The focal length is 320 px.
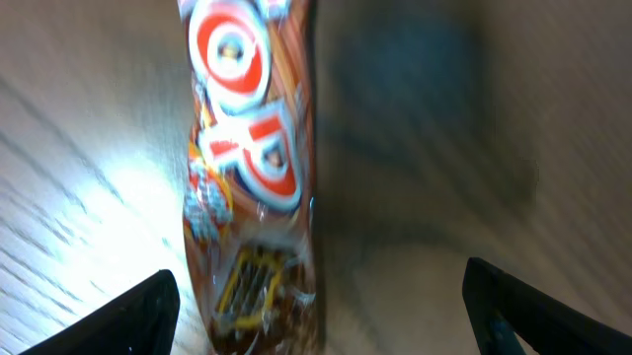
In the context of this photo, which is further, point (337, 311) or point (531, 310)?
point (337, 311)

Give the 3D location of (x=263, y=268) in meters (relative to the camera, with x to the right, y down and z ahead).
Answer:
(-0.016, 0.030, 0.104)

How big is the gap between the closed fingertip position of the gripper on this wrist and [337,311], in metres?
0.05

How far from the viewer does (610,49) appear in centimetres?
14.5

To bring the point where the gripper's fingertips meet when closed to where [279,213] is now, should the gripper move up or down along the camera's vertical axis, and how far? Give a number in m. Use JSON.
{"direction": "up", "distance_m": 0.023}

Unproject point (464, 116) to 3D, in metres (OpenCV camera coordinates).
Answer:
(0.065, -0.025, 0.136)

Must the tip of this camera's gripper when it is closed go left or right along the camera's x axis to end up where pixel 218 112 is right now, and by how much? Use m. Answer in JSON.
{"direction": "left", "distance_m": 0.028}

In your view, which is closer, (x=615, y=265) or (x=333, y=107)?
(x=333, y=107)

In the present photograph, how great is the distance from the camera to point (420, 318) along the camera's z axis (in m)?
0.15

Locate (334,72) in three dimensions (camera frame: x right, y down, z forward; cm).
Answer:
(0.8, -4.0, 12.4)

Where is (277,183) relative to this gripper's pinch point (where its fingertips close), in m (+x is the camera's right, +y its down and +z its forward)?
(-0.011, -0.032, 0.007)

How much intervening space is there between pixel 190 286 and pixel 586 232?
0.611 ft

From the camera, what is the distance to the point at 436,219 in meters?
0.14

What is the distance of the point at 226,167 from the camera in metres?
0.10

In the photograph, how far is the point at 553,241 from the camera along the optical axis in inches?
6.04

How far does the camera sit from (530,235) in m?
0.15

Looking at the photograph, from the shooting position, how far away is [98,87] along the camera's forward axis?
110 millimetres

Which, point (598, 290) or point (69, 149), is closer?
point (69, 149)

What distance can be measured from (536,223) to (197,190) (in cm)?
15.1

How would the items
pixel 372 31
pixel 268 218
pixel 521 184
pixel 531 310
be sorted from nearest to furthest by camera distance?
pixel 531 310 → pixel 268 218 → pixel 372 31 → pixel 521 184

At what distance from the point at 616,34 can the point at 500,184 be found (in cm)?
8.7

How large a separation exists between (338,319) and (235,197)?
3.01 inches

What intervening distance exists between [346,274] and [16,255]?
122 mm

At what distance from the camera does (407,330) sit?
146 mm

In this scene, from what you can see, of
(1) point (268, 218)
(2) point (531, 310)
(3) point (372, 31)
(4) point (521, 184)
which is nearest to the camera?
(2) point (531, 310)

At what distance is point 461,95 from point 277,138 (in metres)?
0.08

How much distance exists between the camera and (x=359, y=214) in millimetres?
133
